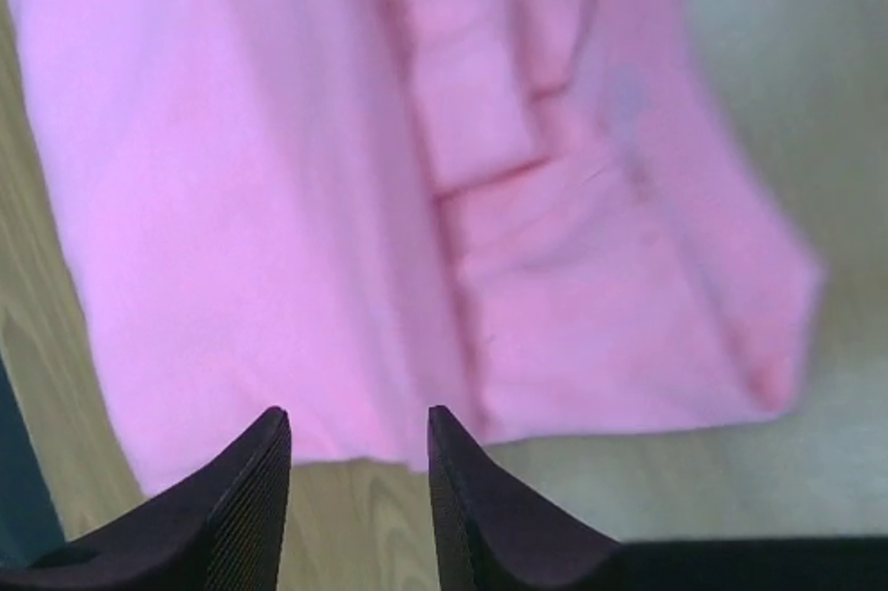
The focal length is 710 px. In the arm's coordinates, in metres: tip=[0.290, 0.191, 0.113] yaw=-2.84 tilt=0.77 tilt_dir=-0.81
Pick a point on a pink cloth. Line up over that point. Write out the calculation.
Pink cloth: at (388, 158)
Where the gripper would land: (473, 342)
Error right in the image ≈ -0.022 m
Error up in the image ≈ 0.058 m
Image right, in the arm's axes = (cos(yaw), sin(yaw)) = (cos(-2.84), sin(-2.84)) = (-0.955, -0.297)
Image up, in the arm's axes = (-sin(yaw), cos(yaw)) = (0.297, -0.955)
Move = error right × image right + error up × image up = -0.022 × (-0.955, -0.297) + 0.058 × (0.297, -0.955) = (0.038, -0.049) m
Goal = tip + move = (0.290, 0.191) + (0.038, -0.049) = (0.328, 0.142) m
Distance to move = √(0.038² + (-0.049)²) = 0.062 m
Lined up to begin with (within 0.02 m)? 0.062 ≥ 0.02, so no
